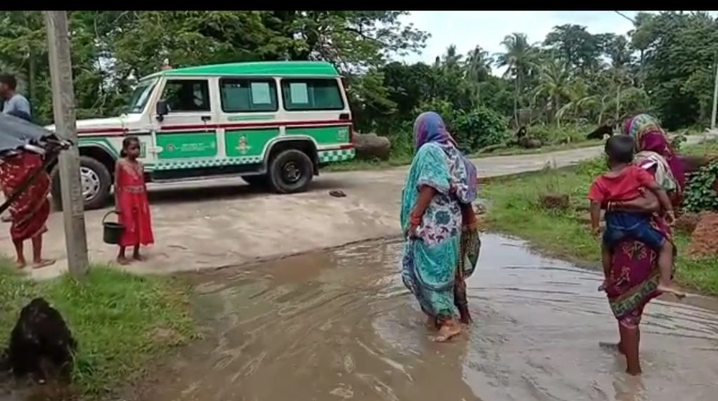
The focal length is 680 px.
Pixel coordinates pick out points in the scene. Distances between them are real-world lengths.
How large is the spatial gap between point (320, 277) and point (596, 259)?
2.73 metres

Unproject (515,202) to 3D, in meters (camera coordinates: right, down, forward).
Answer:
(2.27, 0.03, 9.76)

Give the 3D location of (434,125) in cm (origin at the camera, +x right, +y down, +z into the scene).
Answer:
(48, -48, 430)

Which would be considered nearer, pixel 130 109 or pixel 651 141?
pixel 651 141

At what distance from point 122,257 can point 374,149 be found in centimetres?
1086

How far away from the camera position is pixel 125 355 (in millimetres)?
4074

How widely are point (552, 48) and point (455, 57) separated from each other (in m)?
9.40

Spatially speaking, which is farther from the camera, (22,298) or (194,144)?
(194,144)

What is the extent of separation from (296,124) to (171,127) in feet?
6.39

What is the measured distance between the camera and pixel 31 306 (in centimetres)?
380

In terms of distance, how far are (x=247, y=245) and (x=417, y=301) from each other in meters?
2.93

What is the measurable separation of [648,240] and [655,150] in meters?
0.68

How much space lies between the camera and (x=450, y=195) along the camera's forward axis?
14.1 feet

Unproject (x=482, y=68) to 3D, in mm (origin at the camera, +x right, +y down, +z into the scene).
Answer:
(6663, -7116, 36344)

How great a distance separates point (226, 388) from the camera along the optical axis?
3.73 m

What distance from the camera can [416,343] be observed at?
4379 mm

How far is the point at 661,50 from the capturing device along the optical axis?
2727 centimetres

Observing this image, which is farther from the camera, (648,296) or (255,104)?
(255,104)

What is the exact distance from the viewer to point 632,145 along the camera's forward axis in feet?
11.9

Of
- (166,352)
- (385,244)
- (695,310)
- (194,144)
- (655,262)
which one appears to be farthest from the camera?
(194,144)

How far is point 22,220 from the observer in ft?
19.6

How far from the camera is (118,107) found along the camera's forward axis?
618 inches

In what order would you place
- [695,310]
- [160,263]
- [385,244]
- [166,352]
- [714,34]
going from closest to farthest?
[166,352]
[695,310]
[160,263]
[385,244]
[714,34]
